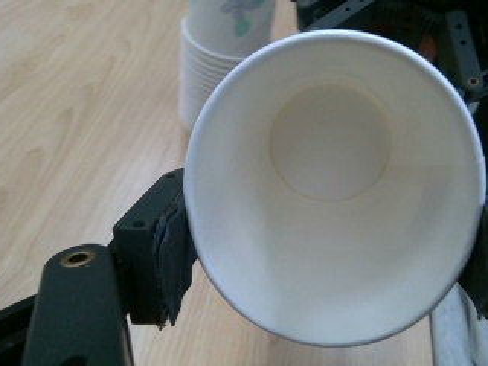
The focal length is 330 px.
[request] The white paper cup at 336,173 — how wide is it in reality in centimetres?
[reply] My estimate is 7.2cm.
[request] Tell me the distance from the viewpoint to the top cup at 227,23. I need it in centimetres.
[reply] Looks like 23.0cm.
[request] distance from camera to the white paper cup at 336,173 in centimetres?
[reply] I'd say 12.7cm.
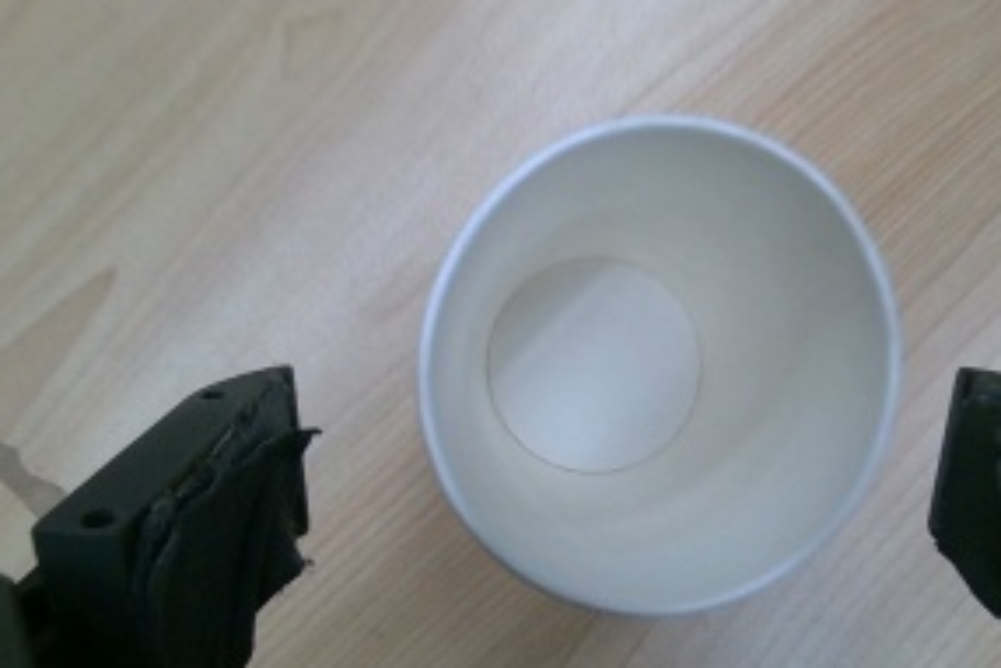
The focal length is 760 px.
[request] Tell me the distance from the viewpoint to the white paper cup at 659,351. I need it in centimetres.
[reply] Looks like 19.0cm.
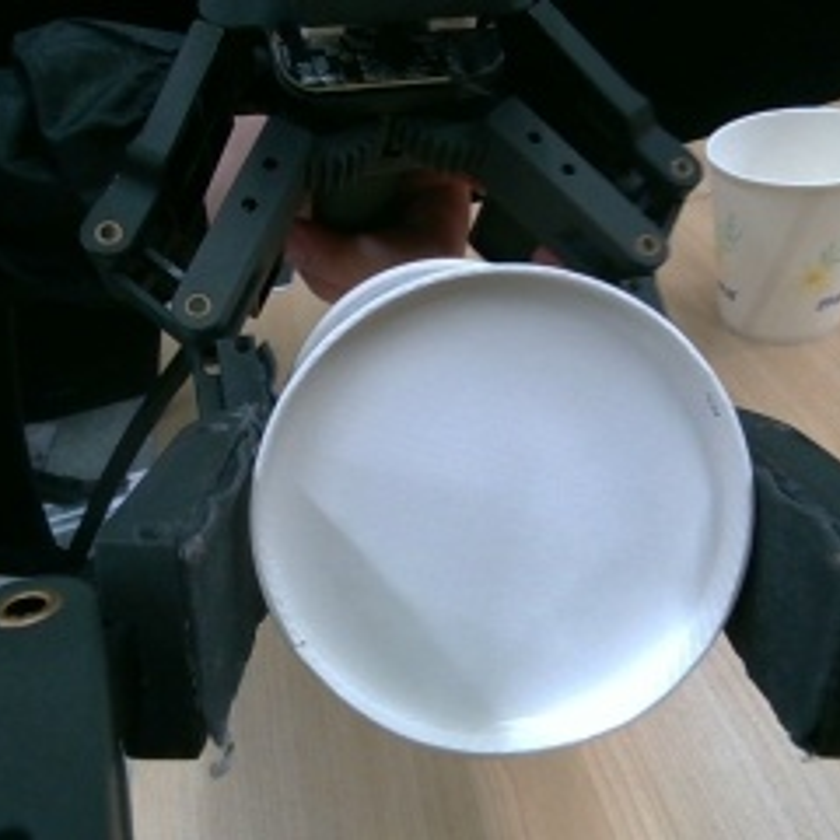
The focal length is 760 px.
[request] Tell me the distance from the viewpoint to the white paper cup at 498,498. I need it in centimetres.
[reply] Looks like 8.4cm.
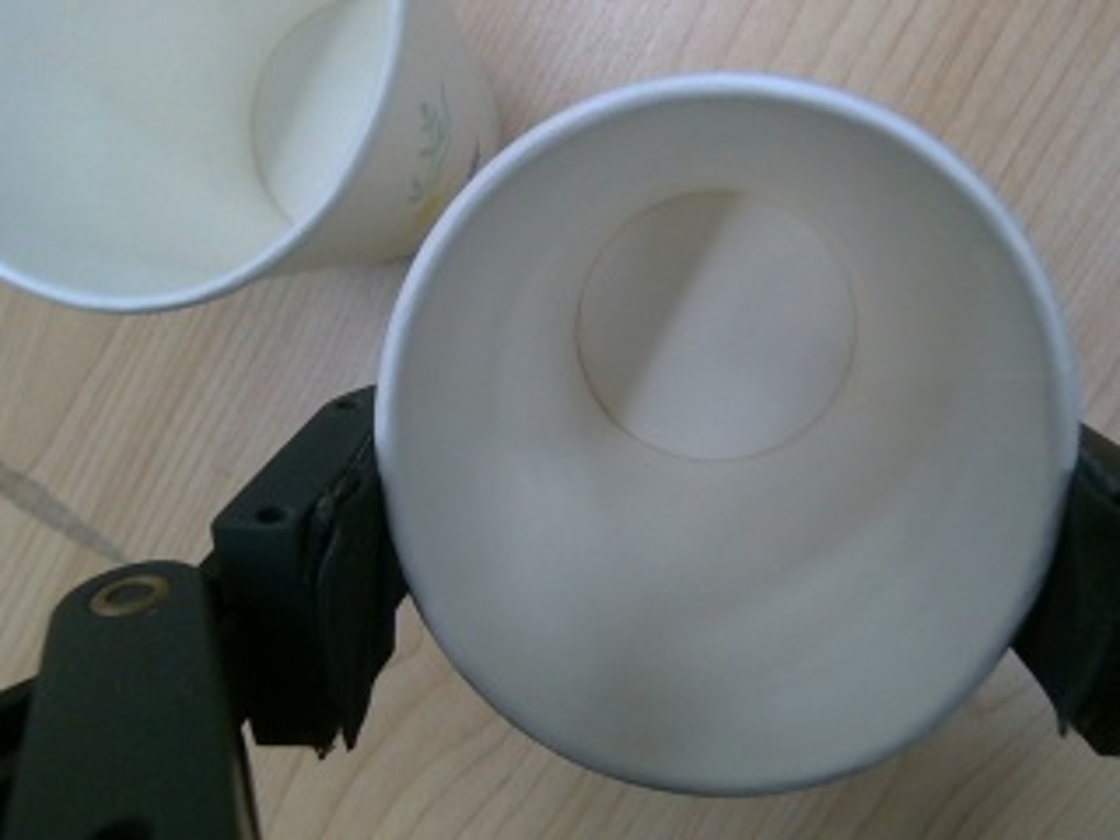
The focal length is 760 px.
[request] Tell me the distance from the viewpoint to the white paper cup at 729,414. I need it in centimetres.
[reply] Looks like 14.4cm.
